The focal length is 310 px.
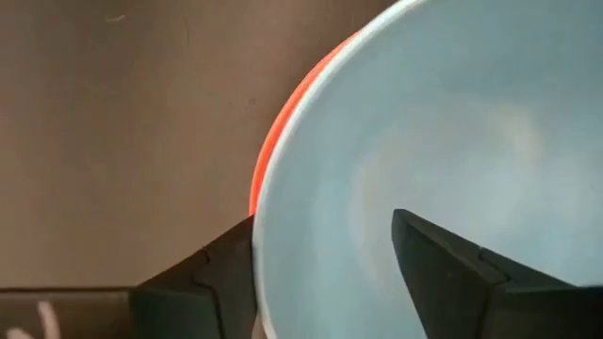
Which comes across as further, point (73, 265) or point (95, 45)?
point (73, 265)

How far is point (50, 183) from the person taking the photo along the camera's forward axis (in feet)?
0.979

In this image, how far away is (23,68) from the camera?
273 millimetres

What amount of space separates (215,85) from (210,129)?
4.1 cm

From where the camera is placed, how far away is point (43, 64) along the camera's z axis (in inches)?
10.73

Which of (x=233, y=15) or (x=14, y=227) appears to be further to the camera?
(x=14, y=227)

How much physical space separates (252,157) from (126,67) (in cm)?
13.9

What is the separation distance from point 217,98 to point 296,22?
9.8 cm

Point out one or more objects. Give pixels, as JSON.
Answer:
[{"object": "light blue bowl", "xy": [452, 141]}]

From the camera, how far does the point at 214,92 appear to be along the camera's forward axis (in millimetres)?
279

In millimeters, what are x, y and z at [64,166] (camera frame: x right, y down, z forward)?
(-234, -6, 294)

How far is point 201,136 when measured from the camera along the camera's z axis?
0.288 meters

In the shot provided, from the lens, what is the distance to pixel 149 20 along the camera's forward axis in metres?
0.264

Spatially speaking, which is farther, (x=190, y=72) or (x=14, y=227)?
(x=14, y=227)

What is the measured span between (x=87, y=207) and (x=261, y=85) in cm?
21.5

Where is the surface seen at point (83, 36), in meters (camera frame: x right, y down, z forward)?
(-0.196, -0.121, 0.267)

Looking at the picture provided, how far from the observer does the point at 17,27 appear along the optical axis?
26.5cm

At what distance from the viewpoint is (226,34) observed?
267 mm
